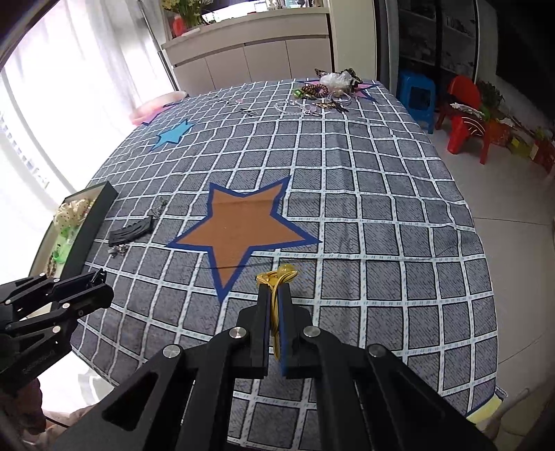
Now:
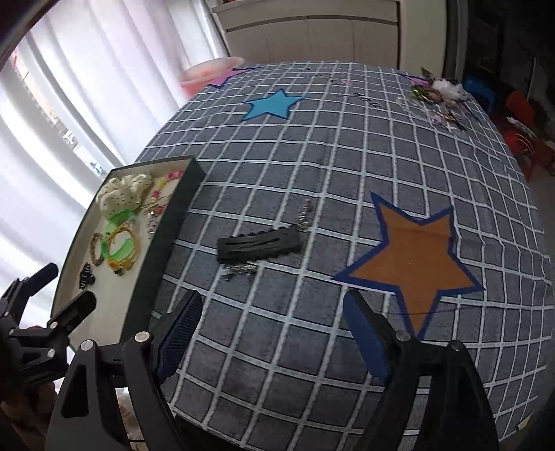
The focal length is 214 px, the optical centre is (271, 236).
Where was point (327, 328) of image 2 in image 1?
[156, 280]
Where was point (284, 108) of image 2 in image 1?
[179, 135]
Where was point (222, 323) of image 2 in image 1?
hidden
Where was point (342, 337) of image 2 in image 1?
[165, 287]
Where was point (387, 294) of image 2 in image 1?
[201, 253]
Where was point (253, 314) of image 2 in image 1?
[121, 276]
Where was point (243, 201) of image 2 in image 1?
[132, 207]
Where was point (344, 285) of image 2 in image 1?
[172, 250]
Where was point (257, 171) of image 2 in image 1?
[145, 186]
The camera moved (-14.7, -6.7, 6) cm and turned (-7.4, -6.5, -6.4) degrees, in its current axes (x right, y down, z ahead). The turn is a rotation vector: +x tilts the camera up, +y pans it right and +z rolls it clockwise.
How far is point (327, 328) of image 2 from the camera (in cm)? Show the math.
Same point in image 1: (156, 280)
Lens distortion: too large to triangulate
Depth by eye ≈ 15.7 cm
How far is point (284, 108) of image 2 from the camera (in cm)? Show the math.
Same point in image 1: (179, 135)
Lens distortion: too large to triangulate
Depth by eye ≈ 31.8 cm
